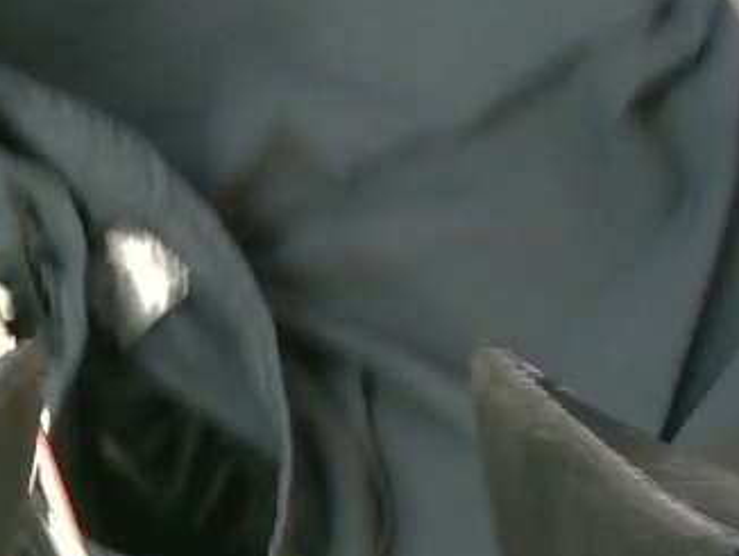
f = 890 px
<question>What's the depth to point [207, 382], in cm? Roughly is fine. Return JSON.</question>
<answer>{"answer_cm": 35}</answer>
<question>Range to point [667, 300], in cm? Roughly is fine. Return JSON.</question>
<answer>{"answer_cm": 32}</answer>
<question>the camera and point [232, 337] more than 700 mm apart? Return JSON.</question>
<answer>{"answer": false}</answer>
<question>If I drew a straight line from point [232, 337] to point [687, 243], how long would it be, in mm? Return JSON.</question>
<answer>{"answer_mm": 168}</answer>
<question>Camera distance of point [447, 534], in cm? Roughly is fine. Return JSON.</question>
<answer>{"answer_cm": 34}</answer>
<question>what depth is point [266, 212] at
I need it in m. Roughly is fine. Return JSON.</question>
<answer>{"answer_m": 0.34}</answer>
